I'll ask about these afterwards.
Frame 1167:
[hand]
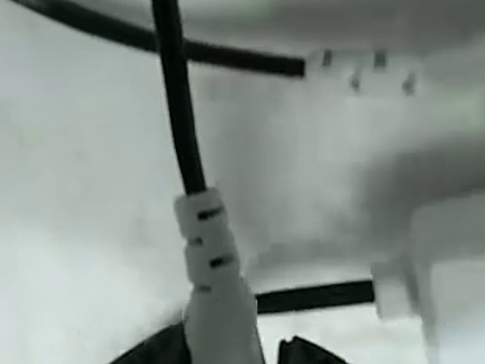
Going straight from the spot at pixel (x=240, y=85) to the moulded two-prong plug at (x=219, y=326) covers 4.2 cm.
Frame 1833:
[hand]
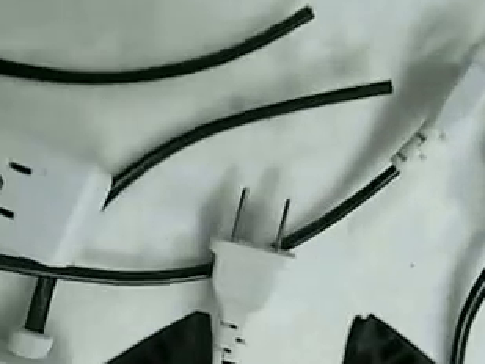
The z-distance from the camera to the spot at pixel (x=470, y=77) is 19.2 cm.
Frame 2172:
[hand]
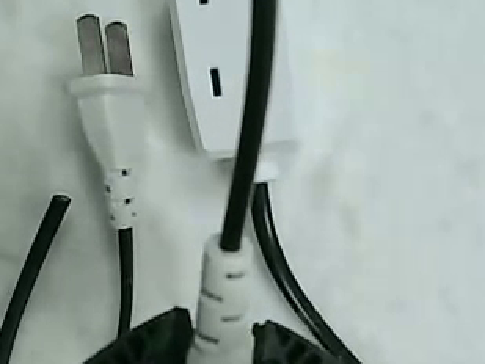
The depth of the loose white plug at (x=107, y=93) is 17.5 cm.
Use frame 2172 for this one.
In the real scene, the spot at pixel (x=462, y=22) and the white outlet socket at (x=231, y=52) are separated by 5.9 cm, point to point.
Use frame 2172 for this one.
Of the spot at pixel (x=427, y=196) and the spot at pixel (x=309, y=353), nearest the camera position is the spot at pixel (x=309, y=353).
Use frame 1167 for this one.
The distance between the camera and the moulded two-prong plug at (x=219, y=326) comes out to 11.8 cm.
